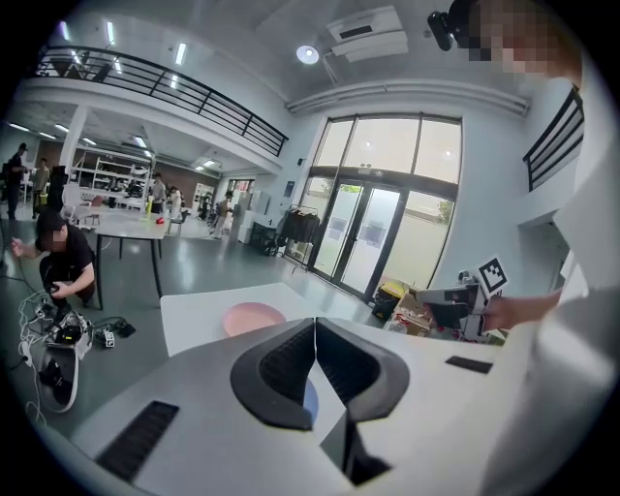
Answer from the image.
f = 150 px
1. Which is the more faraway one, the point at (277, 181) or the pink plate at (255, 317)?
point at (277, 181)
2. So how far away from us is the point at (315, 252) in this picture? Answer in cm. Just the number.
363.8
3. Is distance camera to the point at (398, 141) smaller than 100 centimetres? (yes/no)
no
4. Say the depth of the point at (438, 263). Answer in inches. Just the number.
81.9
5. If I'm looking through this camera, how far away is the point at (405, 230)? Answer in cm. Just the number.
254.5
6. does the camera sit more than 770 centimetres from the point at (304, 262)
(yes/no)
no
